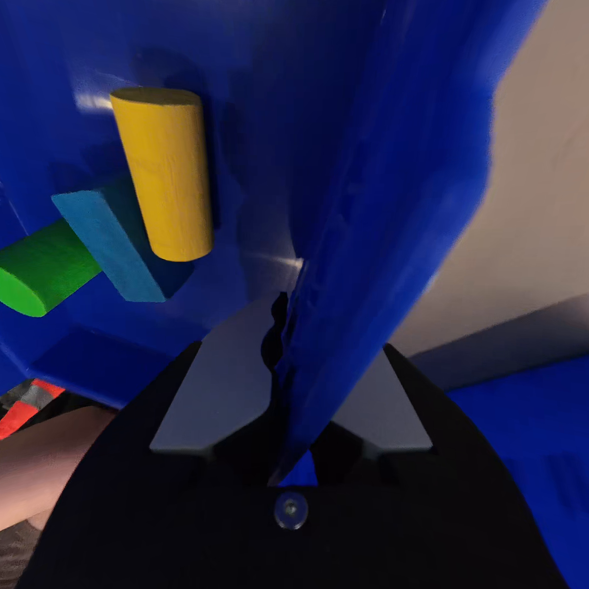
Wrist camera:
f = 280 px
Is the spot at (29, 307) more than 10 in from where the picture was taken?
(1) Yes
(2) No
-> 2
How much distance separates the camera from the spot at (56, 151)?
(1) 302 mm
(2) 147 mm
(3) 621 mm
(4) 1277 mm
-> 2
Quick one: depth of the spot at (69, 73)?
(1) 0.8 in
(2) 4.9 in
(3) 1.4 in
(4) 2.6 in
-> 2
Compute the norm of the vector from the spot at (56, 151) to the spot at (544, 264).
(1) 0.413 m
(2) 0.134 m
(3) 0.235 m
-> 3
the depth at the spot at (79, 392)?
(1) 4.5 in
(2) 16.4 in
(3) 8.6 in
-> 3
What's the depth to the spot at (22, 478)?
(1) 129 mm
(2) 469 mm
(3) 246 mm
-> 3
